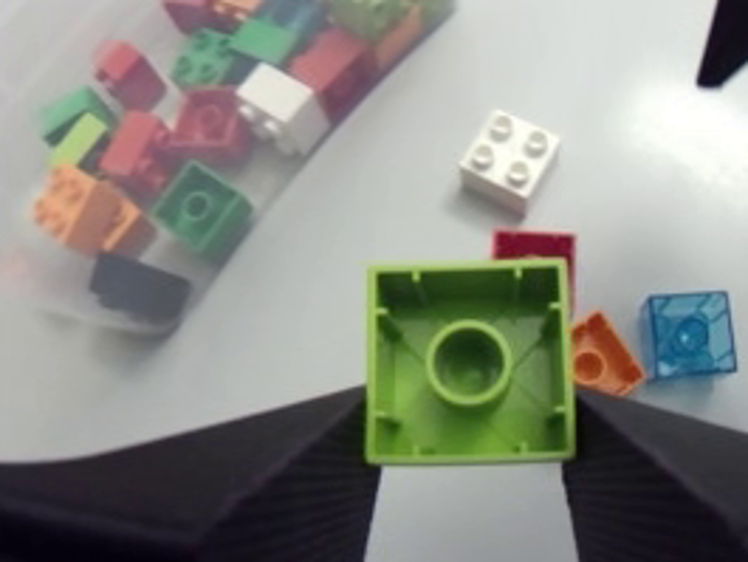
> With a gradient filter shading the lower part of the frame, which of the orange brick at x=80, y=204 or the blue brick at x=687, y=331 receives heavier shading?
the blue brick
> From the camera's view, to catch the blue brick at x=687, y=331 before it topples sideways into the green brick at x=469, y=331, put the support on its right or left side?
left
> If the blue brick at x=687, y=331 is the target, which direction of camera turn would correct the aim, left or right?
right
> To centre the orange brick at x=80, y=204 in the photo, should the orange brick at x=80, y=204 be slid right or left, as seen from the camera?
right
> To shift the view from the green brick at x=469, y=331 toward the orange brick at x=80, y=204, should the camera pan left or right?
left
